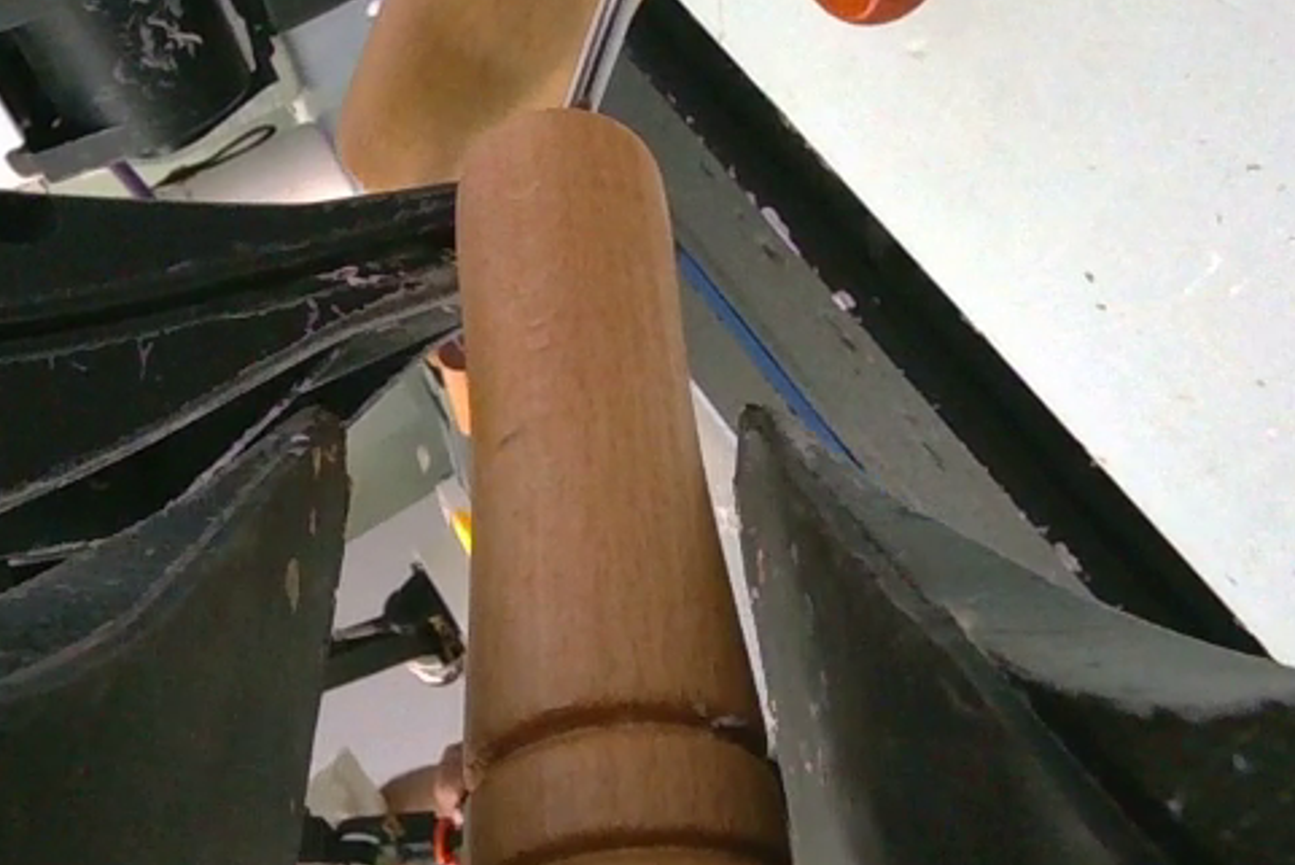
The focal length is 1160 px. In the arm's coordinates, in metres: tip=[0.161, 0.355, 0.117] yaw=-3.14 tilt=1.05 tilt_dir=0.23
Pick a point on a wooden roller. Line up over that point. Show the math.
Wooden roller: at (625, 825)
Spot straight below the gripper: (1130, 95)
Gap right in the image ≈ 0.047 m, ignoring height (the point only appears left of the landing spot because of the viewpoint)
Gap up in the image ≈ 0.029 m, ignoring height (the point only appears below the landing spot because of the viewpoint)
Image right, in the arm's axes = (cos(yaw), sin(yaw)) = (cos(-3.14), sin(-3.14)) = (-1.000, -0.002)
Image up, in the arm's axes = (-sin(yaw), cos(yaw)) = (0.002, -1.000)
Move = gap right × image right + gap up × image up = 0.047 × (-1.000, -0.002) + 0.029 × (0.002, -1.000) = (-0.047, -0.029) m
Target = tip + move = (0.161, 0.355) + (-0.047, -0.029) = (0.114, 0.326) m
Distance to move = √((-0.047)² + (-0.029)²) = 0.055 m
Lined up already (within 0.02 m)? 0.055 ≥ 0.02, so no
